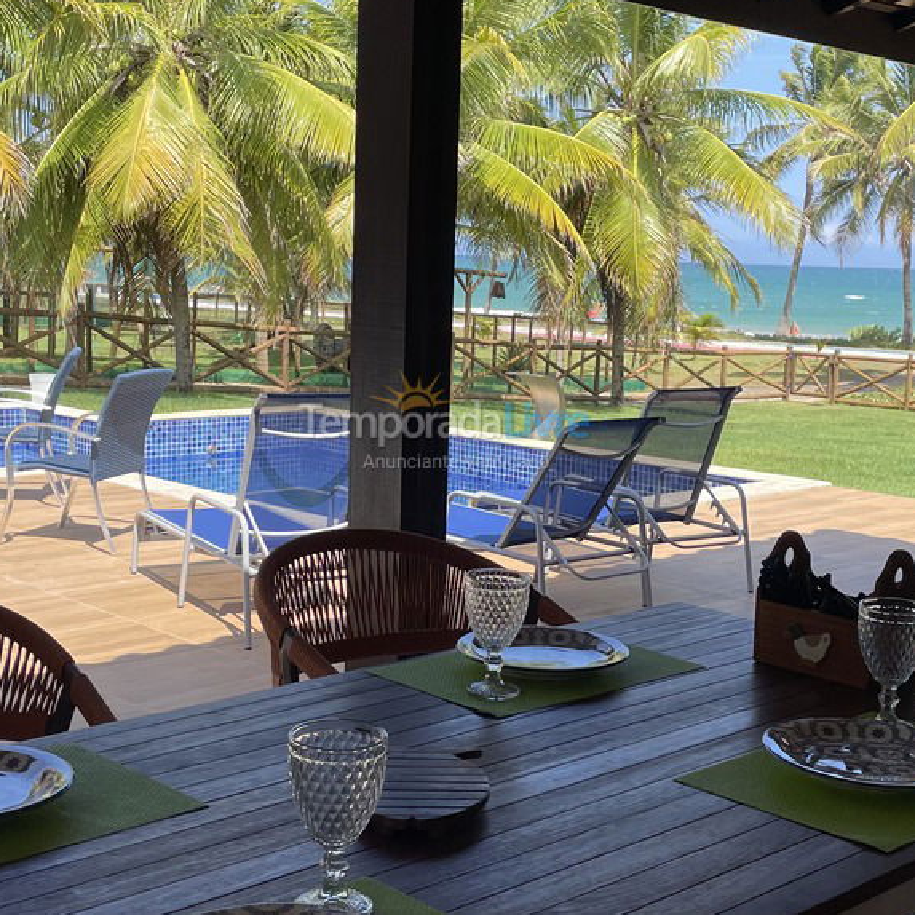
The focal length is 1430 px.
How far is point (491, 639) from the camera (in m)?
1.879
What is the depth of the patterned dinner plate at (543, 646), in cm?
211.7
